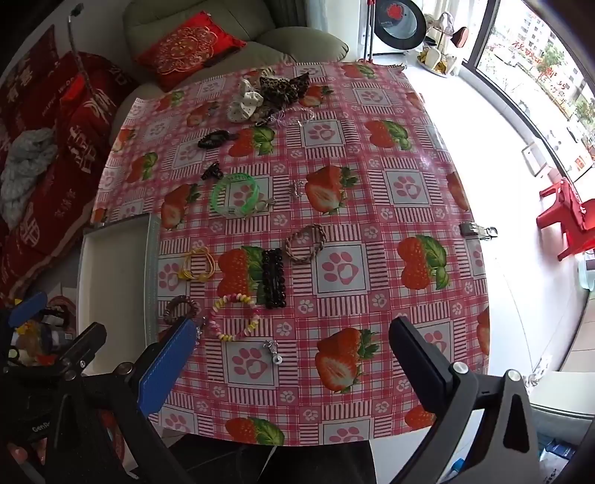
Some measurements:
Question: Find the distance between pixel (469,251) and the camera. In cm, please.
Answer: ~28.6 centimeters

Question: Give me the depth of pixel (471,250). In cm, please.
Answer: ~28.6 centimeters

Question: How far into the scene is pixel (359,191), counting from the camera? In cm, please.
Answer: ~32.7 centimeters

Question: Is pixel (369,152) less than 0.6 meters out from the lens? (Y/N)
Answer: Y

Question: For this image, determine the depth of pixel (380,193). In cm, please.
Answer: ~32.4 centimeters

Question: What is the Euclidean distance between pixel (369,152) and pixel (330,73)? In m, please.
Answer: ~0.283 meters

